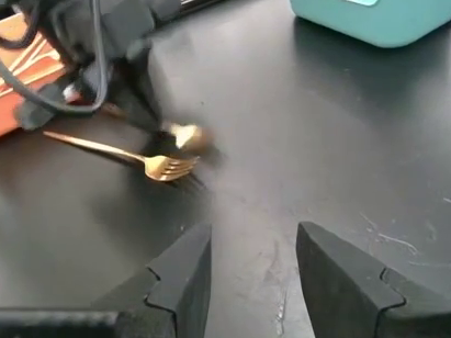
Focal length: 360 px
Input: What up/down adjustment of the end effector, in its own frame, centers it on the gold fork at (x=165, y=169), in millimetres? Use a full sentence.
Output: The gripper's vertical error to the gold fork at (x=165, y=169), expressed in its own frame, is 51 mm down.
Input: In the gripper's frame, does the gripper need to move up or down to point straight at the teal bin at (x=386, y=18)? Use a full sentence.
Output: In the tool frame, the vertical direction toward the teal bin at (x=386, y=18) is up.
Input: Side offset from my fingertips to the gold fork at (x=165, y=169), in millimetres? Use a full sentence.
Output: The arm's lateral step to align the jaws with the gold fork at (x=165, y=169) is 61 mm to the left.
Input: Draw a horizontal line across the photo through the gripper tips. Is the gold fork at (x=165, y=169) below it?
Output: No.
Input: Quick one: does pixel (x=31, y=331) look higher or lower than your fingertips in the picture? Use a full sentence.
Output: Pixel (x=31, y=331) is lower in the picture.
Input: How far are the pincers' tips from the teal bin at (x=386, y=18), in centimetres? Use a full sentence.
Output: From the fingertips, the distance to the teal bin at (x=386, y=18) comes to 34.9 cm.
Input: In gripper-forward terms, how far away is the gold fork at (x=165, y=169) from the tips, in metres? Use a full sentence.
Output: Along the tool axis, the gold fork at (x=165, y=169) sits beyond the tool tip by 0.209 m.
